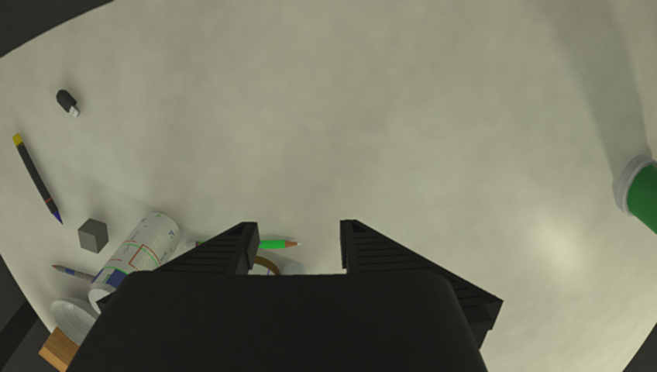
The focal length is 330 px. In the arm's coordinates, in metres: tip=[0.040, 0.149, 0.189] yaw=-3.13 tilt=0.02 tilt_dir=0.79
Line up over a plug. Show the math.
Plug: at (67, 102)
Going straight down, the gripper lands at: (317, 103)
Offset right in the picture ≈ -0.276 m
Offset up in the picture ≈ 0.030 m
Picture right, in the arm's axes = (cos(yaw), sin(yaw)) = (cos(-3.13), sin(-3.13)) = (-1.000, -0.012)
Picture up, in the arm's axes = (-sin(yaw), cos(yaw)) = (0.012, -1.000)
Move = offset right · picture right + offset up · picture up = -0.276 · (-1.000, -0.012) + 0.030 · (0.012, -1.000) = (0.276, -0.027) m
Target = tip + move = (0.040, 0.149) + (0.276, -0.027) = (0.316, 0.122) m
Length of the move = √(0.276² + (-0.027)²) = 0.277 m
Already lined up (within 0.02 m)? 0.277 ≥ 0.02, so no
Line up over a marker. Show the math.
Marker: at (36, 177)
Going straight down, the gripper lands at: (317, 103)
Offset right in the picture ≈ -0.378 m
Offset up in the picture ≈ -0.057 m
Picture right, in the arm's axes = (cos(yaw), sin(yaw)) = (cos(-3.13), sin(-3.13)) = (-1.000, -0.012)
Picture up, in the arm's axes = (-sin(yaw), cos(yaw)) = (0.012, -1.000)
Move = offset right · picture right + offset up · picture up = -0.378 · (-1.000, -0.012) + (-0.057) · (0.012, -1.000) = (0.377, 0.062) m
Target = tip + move = (0.040, 0.149) + (0.377, 0.062) = (0.417, 0.211) m
Length of the move = √(0.377² + 0.062²) = 0.382 m
Already lined up (within 0.02 m)? 0.382 ≥ 0.02, so no
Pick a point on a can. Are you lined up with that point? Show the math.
Can: at (137, 253)
Going straight down, the gripper lands at: (317, 103)
Offset right in the picture ≈ -0.177 m
Offset up in the picture ≈ -0.114 m
Picture right, in the arm's axes = (cos(yaw), sin(yaw)) = (cos(-3.13), sin(-3.13)) = (-1.000, -0.012)
Picture up, in the arm's axes = (-sin(yaw), cos(yaw)) = (0.012, -1.000)
Move = offset right · picture right + offset up · picture up = -0.177 · (-1.000, -0.012) + (-0.114) · (0.012, -1.000) = (0.176, 0.116) m
Target = tip + move = (0.040, 0.149) + (0.176, 0.116) = (0.216, 0.265) m
Length of the move = √(0.176² + 0.116²) = 0.211 m
Lined up (within 0.02 m)? 0.211 ≥ 0.02, so no
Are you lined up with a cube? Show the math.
Cube: at (93, 235)
Going straight down, the gripper lands at: (317, 103)
Offset right in the picture ≈ -0.281 m
Offset up in the picture ≈ -0.131 m
Picture right, in the arm's axes = (cos(yaw), sin(yaw)) = (cos(-3.13), sin(-3.13)) = (-1.000, -0.012)
Picture up, in the arm's axes = (-sin(yaw), cos(yaw)) = (0.012, -1.000)
Move = offset right · picture right + offset up · picture up = -0.281 · (-1.000, -0.012) + (-0.131) · (0.012, -1.000) = (0.279, 0.134) m
Target = tip + move = (0.040, 0.149) + (0.279, 0.134) = (0.319, 0.283) m
Length of the move = √(0.279² + 0.134²) = 0.310 m
Lined up (within 0.02 m)? 0.310 ≥ 0.02, so no
